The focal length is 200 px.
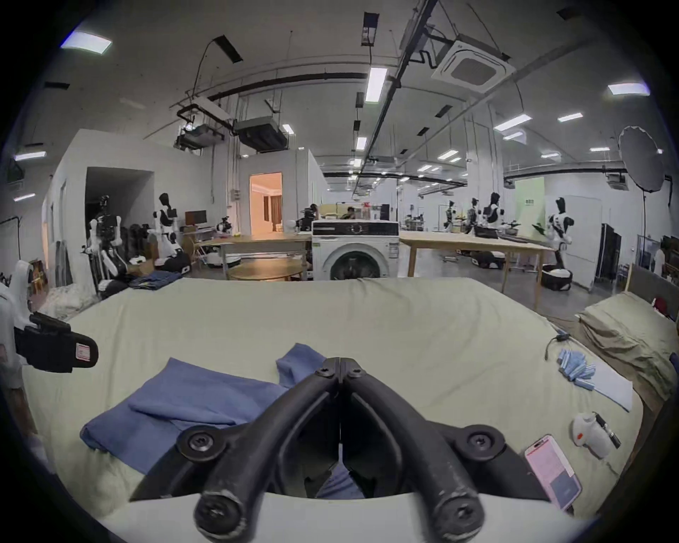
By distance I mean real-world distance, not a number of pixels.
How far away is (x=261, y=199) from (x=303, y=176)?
1845 millimetres

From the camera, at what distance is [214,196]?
16.757ft

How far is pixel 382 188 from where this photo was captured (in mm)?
7239

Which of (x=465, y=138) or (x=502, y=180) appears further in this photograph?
(x=465, y=138)

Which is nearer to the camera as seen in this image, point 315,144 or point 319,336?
point 319,336

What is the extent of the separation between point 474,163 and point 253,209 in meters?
7.54

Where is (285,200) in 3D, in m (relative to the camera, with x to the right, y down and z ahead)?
(-1.681, -2.241, 5.948)

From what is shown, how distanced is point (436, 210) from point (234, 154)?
7.28 meters

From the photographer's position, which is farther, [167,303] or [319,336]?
[167,303]

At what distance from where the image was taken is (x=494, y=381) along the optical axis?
0.29m

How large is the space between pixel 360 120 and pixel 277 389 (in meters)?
9.13

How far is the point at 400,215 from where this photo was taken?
735.8 cm

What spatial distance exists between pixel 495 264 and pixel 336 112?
24.462 feet

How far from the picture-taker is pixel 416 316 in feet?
1.91

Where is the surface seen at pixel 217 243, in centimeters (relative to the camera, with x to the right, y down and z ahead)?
(-96.6, -22.5, 139.8)

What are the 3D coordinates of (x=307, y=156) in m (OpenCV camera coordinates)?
(-0.990, -3.641, 5.621)

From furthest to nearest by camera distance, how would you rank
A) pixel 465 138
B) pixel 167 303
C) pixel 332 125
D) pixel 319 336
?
pixel 332 125, pixel 465 138, pixel 167 303, pixel 319 336

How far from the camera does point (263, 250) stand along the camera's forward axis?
4.810 feet

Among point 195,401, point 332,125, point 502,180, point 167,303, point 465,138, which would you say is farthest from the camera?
point 332,125

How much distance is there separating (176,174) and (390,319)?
610.2 centimetres

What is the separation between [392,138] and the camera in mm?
7494

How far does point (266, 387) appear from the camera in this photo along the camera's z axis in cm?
30.7

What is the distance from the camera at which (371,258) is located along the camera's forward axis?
4.444ft
